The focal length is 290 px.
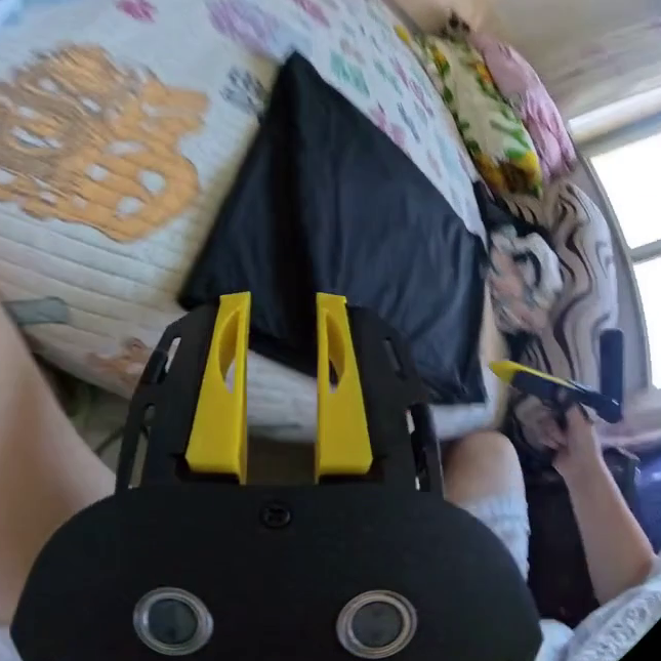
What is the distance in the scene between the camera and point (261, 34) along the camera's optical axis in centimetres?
25.9

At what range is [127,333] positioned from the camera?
165 millimetres

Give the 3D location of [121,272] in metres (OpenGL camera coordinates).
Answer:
(-0.137, 0.036, -0.155)

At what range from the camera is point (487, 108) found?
3.121 feet

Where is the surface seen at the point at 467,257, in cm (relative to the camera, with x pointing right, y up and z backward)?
(27.7, 13.6, -53.6)

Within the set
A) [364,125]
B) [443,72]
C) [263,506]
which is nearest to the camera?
[263,506]

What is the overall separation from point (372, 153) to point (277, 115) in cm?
14.8

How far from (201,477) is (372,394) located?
5.1cm

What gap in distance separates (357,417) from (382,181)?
14.10 inches

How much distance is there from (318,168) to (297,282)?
126mm

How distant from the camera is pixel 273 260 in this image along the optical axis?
227mm

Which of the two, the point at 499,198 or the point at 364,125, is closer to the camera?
the point at 364,125

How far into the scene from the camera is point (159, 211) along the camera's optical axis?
0.17 m

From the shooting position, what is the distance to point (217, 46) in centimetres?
20.8

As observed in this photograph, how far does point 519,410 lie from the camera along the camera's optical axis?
26.72 inches

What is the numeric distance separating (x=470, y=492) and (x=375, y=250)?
42.4 centimetres

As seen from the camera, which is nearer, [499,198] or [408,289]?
[408,289]

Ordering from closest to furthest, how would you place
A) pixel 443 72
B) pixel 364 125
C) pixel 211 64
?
1. pixel 211 64
2. pixel 364 125
3. pixel 443 72

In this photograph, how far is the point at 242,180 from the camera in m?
0.21

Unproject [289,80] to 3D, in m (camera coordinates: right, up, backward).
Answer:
(-0.038, 0.296, -0.259)

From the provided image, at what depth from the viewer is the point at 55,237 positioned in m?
0.12

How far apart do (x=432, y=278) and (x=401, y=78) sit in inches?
25.76

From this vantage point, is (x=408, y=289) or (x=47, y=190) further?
(x=408, y=289)
